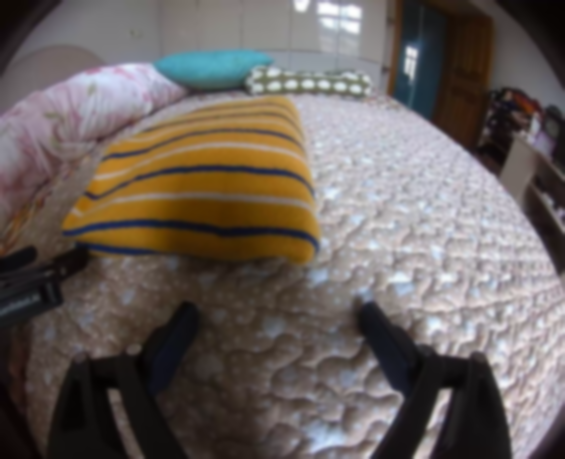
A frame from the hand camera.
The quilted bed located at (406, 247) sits fourteen centimetres from the camera.
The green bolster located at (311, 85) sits fifty-four centimetres from the camera.
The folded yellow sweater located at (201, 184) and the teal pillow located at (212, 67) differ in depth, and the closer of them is the folded yellow sweater.
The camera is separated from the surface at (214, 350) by ten centimetres.
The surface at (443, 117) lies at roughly one hundred eighty-seven centimetres from the camera.
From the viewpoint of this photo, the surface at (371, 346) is nine centimetres away.
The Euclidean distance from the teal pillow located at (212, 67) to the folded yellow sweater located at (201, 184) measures seventy centimetres.
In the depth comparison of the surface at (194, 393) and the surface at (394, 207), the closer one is the surface at (194, 393).
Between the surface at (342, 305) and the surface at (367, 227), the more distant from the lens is the surface at (367, 227).
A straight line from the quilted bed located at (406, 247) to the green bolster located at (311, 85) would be sixty-four centimetres long.
